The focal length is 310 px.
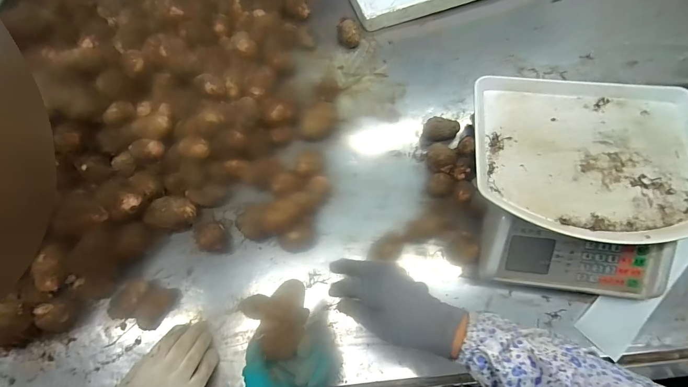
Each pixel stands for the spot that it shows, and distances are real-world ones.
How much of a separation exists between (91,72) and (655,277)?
34.20 inches

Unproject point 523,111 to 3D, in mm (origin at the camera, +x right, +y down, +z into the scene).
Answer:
(262, -120, 450)

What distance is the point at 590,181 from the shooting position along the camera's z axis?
406 millimetres

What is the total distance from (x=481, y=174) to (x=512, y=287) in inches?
7.79

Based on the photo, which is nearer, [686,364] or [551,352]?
[551,352]

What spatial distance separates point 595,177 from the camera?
407 millimetres

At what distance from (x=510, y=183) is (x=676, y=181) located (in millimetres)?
211

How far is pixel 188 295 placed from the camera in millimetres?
502

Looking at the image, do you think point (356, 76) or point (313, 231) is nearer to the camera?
point (313, 231)

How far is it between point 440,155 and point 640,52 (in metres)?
0.510

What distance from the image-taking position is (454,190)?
0.506m

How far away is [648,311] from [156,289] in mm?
742

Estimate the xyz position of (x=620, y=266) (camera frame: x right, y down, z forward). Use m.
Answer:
(0.385, 0.102, 0.429)

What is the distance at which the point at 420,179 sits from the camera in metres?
0.531

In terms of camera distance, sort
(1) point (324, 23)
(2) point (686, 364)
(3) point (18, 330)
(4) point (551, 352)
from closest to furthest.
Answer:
(4) point (551, 352) → (2) point (686, 364) → (3) point (18, 330) → (1) point (324, 23)

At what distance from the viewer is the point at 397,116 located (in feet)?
1.934

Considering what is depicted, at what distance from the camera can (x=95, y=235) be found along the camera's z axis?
1.616 feet

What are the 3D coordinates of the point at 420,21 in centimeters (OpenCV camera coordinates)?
(17.0, -38.1, 68.4)

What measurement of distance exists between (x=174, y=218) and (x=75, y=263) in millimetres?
162

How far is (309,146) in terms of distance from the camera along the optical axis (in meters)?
0.561

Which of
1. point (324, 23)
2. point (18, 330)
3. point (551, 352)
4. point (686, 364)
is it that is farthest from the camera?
point (324, 23)

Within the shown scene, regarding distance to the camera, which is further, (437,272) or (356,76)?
(356,76)

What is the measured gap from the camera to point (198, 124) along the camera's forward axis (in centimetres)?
49.1
